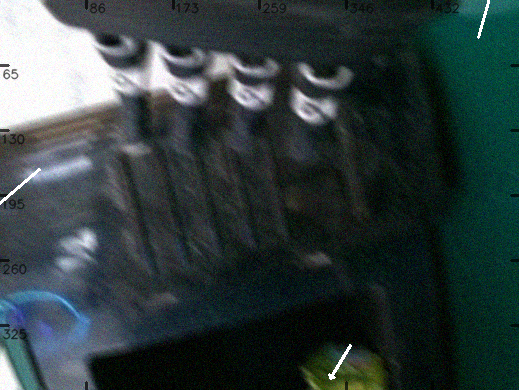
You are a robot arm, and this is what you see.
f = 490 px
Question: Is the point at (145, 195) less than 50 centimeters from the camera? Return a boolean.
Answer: True

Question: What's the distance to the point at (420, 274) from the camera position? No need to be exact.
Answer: 29 centimeters

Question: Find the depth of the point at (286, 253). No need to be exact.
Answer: 25 centimeters

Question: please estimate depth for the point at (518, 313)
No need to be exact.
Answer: 23 centimeters

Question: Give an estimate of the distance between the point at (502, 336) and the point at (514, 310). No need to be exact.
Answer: 2 centimeters

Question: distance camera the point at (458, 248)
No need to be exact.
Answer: 28 centimeters

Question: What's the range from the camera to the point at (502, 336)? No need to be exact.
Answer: 25 centimeters

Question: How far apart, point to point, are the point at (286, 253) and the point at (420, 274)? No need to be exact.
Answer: 10 centimeters

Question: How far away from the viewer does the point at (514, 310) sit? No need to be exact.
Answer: 24 centimeters

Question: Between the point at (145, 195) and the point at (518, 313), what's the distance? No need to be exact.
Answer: 20 centimeters

